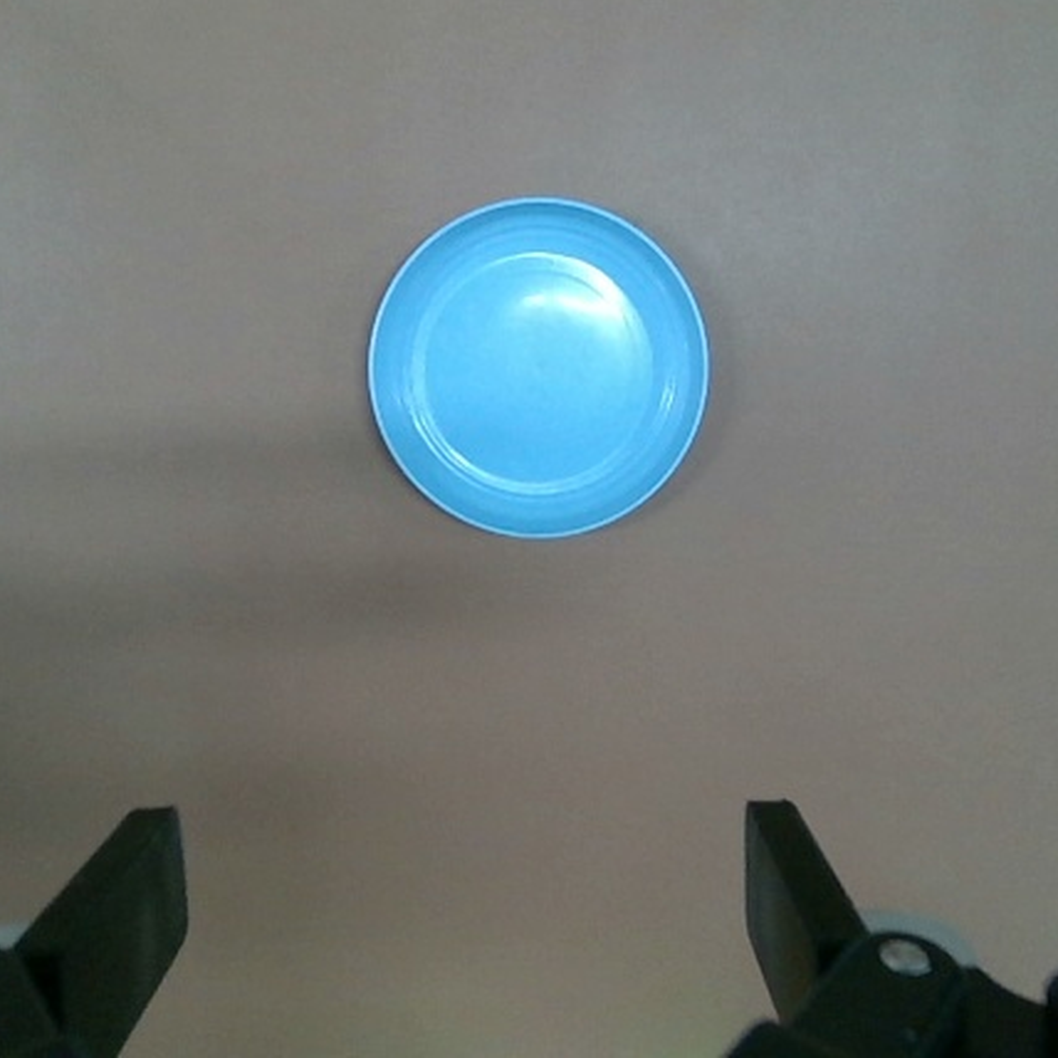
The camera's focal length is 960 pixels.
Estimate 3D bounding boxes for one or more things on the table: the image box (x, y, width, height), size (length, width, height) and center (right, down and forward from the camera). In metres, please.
1. blue plate: [368, 198, 341, 338], [0.193, 0.192, 0.018], [0.006, -0.094, 0.564] m

